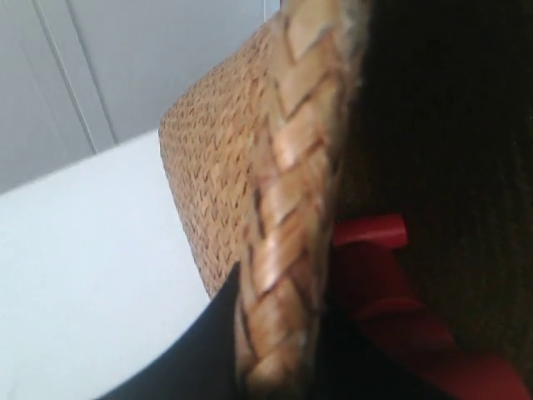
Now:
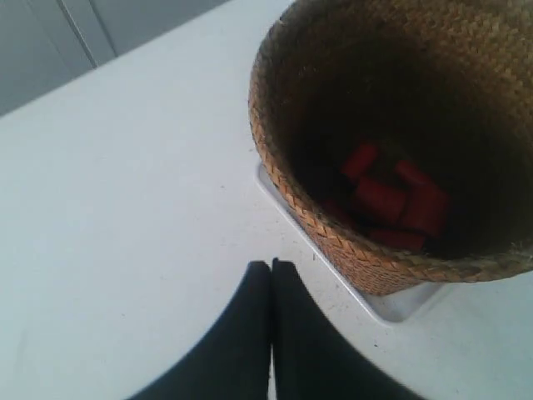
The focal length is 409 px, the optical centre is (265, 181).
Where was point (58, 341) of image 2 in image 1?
[39, 378]
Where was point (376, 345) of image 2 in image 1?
hidden
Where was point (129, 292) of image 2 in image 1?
[119, 328]
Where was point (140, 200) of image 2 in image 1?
[136, 243]
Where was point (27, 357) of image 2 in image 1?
out of view
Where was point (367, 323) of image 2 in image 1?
hidden
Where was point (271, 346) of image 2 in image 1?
on the gripper
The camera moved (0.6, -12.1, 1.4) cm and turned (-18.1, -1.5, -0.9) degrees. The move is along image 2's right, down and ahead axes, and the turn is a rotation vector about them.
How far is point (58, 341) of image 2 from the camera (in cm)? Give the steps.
Match in image 1: (39, 378)
Lens distortion: small
Corrected for the turn = (39, 378) rotated by (18.1, 1.5, 0.9) degrees = (70, 231)
Parallax in y = 231 − 341 = -110 px
Pixels from centre = 231 − 181 = 50 px
Depth = (focal length × move down − pixels from centre × move ahead) / parallax = (409 × (-12.1) − 50 × 1.4) / (-110) = (-4948.9 − 70) / (-110) = -5018.9 / (-110) = 45.6 cm
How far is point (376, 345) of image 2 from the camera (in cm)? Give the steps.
Match in image 1: hidden, so can't triangulate
Depth by eye ≈ 43.9 cm
